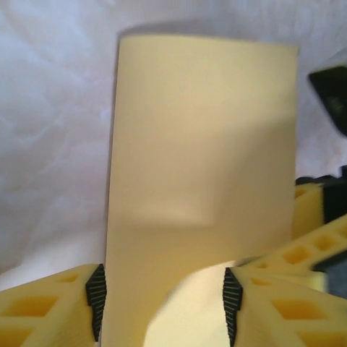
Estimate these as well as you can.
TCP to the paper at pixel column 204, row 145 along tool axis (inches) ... 2.6
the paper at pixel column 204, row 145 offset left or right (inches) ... 0.8 to the right
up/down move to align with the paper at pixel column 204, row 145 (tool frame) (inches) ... 0.9 up
